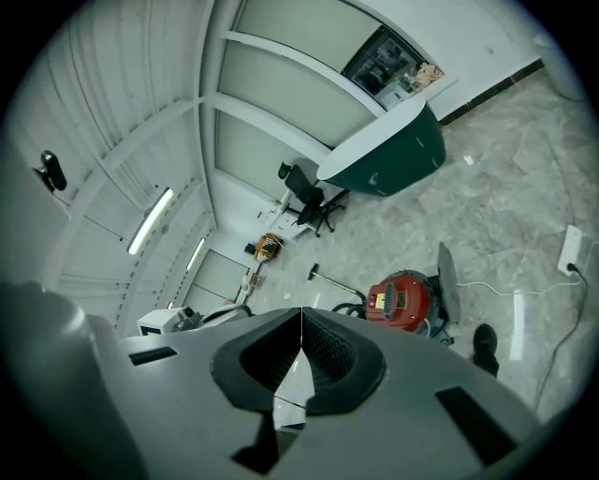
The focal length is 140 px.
From the camera's viewpoint, the farther of the point at (x=273, y=149) and the point at (x=273, y=171) is the point at (x=273, y=171).
The estimated depth of the point at (x=372, y=229) from the camera is 4.4 feet.
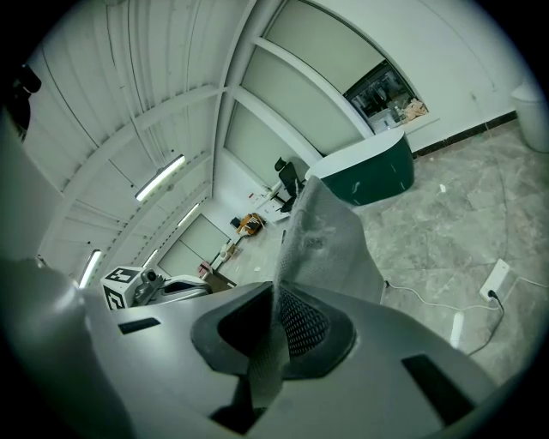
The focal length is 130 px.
From the camera's viewpoint, the farther of the point at (x=179, y=231) and the point at (x=223, y=113) is the point at (x=179, y=231).
The estimated depth of the point at (x=247, y=208) from the camera is 16.2 feet.
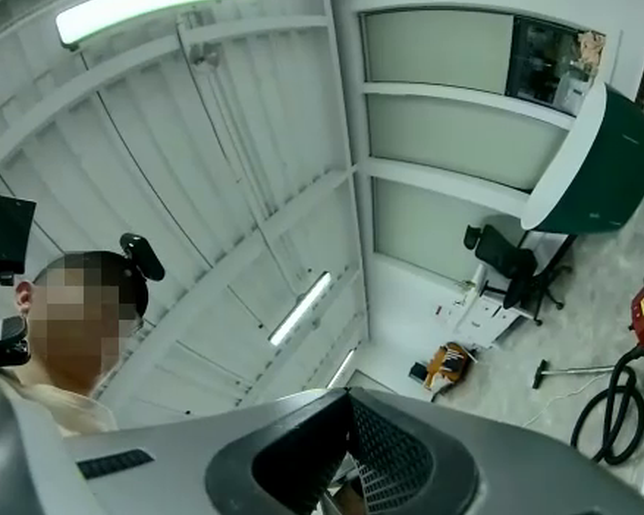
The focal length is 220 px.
From the camera's viewpoint, the farther of the point at (x=502, y=354) and the point at (x=537, y=399) is the point at (x=502, y=354).
The estimated depth of the point at (x=173, y=156) from the camera is 4.5 feet.
